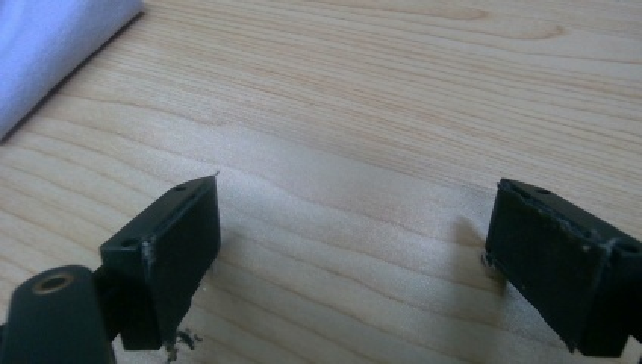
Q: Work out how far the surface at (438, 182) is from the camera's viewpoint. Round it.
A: 11 cm or so.
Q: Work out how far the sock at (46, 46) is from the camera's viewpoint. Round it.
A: 12 cm or so.
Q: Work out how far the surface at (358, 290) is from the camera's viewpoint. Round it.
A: 9 cm or so.
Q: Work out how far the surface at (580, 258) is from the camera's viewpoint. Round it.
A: 6 cm or so.
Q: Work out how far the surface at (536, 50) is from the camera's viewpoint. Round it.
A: 14 cm or so.
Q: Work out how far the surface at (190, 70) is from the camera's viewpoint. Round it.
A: 13 cm or so.
